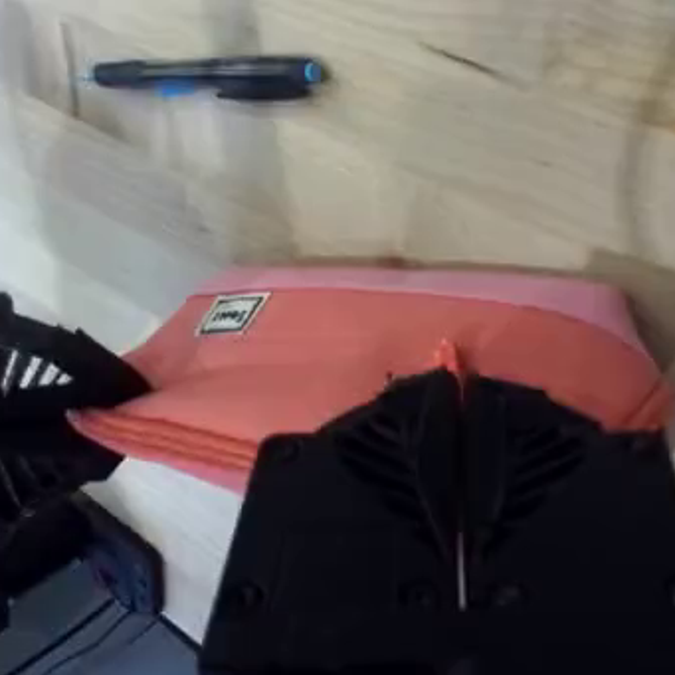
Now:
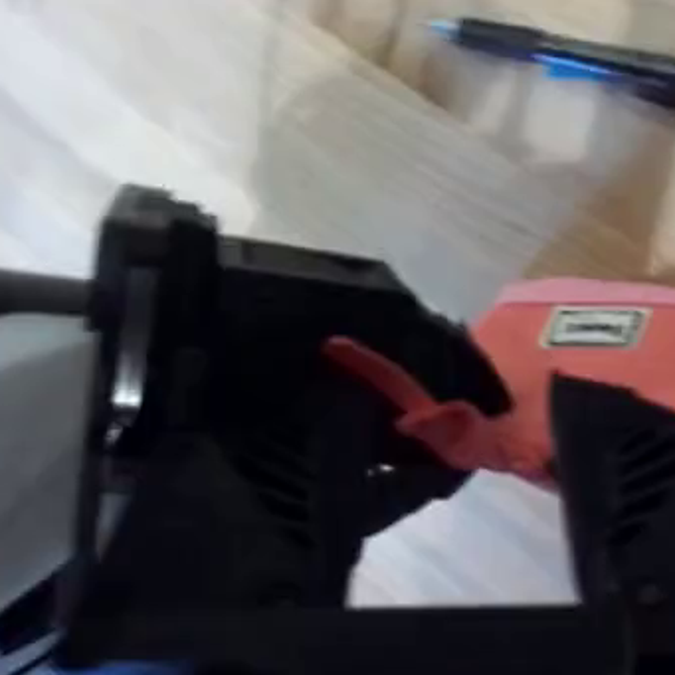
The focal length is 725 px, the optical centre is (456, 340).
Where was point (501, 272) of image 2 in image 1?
[206, 269]
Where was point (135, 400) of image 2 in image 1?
out of view
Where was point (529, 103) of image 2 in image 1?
[176, 124]
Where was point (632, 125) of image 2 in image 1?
[240, 124]
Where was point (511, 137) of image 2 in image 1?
[170, 153]
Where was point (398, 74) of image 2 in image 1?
[89, 121]
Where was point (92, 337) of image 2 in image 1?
out of view
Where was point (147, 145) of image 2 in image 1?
out of view
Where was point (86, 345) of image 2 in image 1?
out of view
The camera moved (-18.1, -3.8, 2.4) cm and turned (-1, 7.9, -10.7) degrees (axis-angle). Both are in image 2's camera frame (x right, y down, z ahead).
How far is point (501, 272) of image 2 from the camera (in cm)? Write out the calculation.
Same point in image 1: (206, 269)
Lens distortion: small
Corrected for the turn = (206, 269) rotated by (1, -7.9, 10.7) degrees = (108, 194)
Shift in x = 108 - 501 = -393 px
Pixels from centre = 108 - 456 = -348 px
Depth = (focal length * move right - pixels from centre * move ahead) / shift = (725 * (-18.1) - (-348) * 2.4) / (-393) = (-13122.5 - (-835.2)) / (-393) = -12287.3 / (-393) = 31.3 cm
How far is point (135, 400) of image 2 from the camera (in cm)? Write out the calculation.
Same point in image 1: out of view, so can't triangulate
Estimated depth: about 16.5 cm
